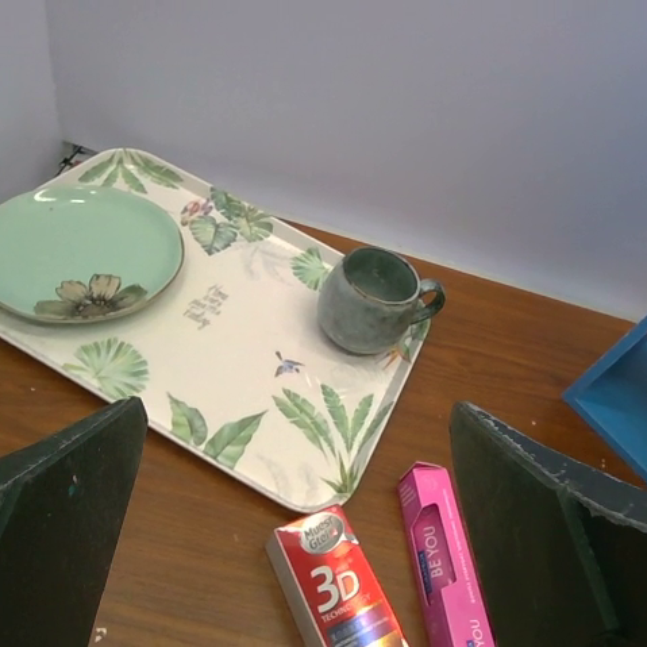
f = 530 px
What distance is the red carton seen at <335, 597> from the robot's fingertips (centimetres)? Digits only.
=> 26.7
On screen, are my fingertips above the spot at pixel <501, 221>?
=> no
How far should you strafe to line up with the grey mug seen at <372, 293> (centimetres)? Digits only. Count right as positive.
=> +5.8
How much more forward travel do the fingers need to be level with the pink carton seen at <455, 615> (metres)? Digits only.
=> 0.016
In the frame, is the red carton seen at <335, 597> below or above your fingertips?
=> below
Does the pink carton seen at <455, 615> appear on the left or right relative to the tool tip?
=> right
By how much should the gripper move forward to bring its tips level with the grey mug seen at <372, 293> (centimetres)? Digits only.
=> 30.2
